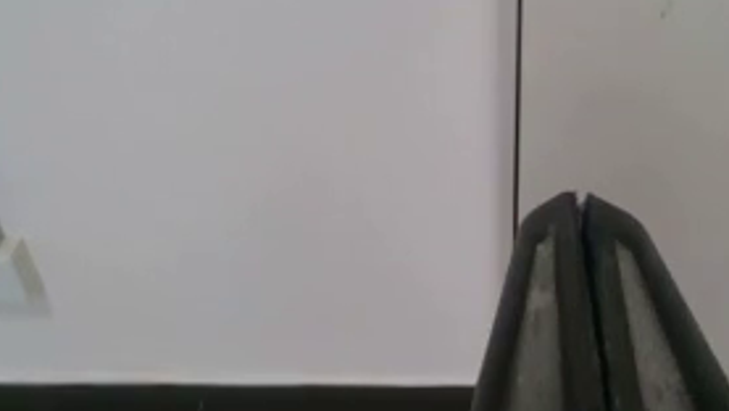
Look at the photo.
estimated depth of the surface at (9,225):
101 cm
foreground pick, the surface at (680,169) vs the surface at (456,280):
The surface at (680,169)
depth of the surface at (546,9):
46 cm
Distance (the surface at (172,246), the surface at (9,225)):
17 cm
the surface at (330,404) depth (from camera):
113 cm
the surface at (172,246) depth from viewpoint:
100 cm
